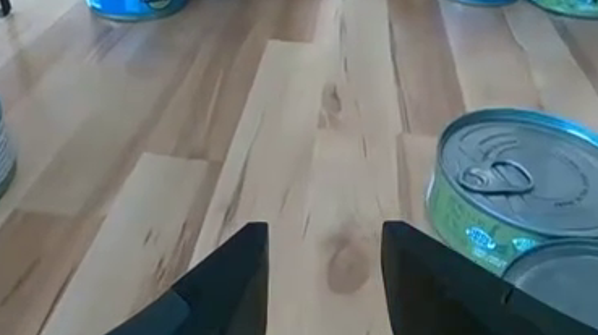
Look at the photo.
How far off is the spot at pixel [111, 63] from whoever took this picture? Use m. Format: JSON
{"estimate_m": 0.345}
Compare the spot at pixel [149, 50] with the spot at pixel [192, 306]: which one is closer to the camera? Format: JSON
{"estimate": "spot at pixel [192, 306]"}
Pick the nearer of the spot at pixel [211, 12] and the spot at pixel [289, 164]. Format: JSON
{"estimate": "spot at pixel [289, 164]"}
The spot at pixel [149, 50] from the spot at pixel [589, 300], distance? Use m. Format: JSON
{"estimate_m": 0.300}
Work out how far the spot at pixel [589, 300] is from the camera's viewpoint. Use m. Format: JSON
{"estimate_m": 0.175}
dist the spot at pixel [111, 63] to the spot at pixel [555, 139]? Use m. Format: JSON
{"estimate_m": 0.269}
